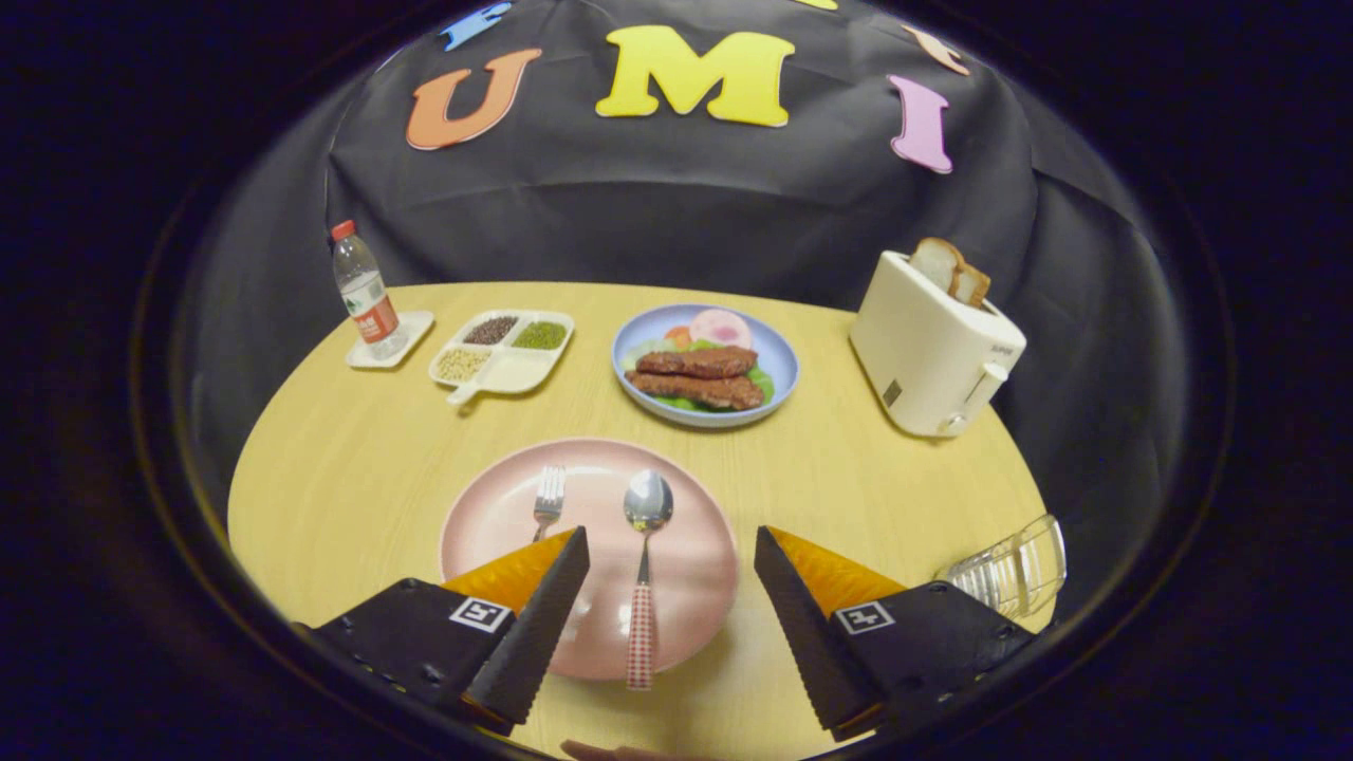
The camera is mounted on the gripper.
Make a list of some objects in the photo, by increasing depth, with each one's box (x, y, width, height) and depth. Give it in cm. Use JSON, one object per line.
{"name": "pink plate", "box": [441, 439, 297, 241], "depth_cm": 20.6}
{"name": "silver fork", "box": [533, 466, 33, 76], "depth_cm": 22.6}
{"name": "silver spoon", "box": [624, 469, 50, 221], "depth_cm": 23.4}
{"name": "white toaster", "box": [849, 250, 177, 187], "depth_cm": 27.3}
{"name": "bread slice", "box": [909, 238, 55, 56], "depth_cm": 29.0}
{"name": "cooked brown meat", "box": [626, 371, 138, 39], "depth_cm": 31.0}
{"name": "white divided dish", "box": [428, 310, 146, 96], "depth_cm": 33.0}
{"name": "cooked brown meat", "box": [636, 347, 121, 31], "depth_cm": 34.0}
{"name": "blue plate", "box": [612, 304, 187, 124], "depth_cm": 40.1}

